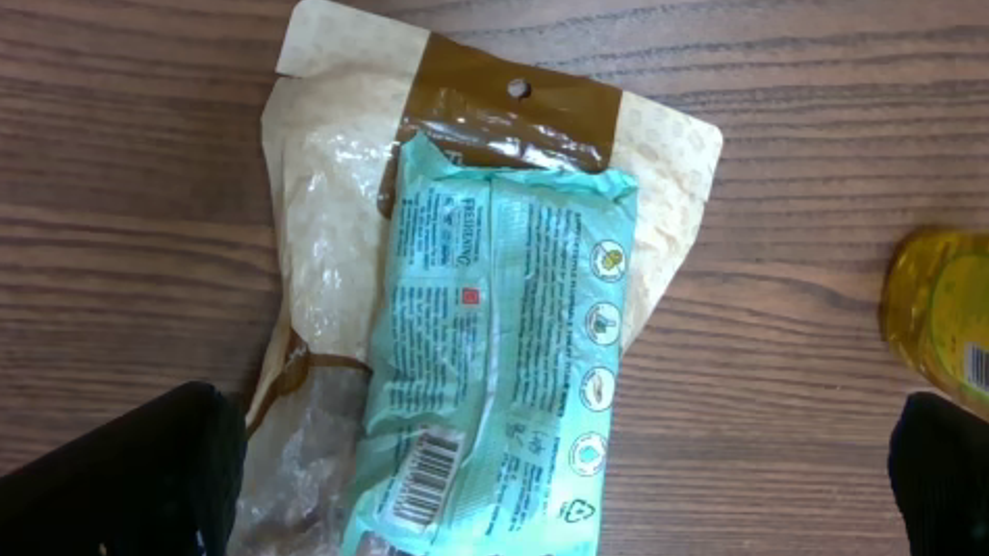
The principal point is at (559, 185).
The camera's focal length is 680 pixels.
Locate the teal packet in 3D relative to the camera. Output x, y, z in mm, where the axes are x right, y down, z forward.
[-15, 22, 200]

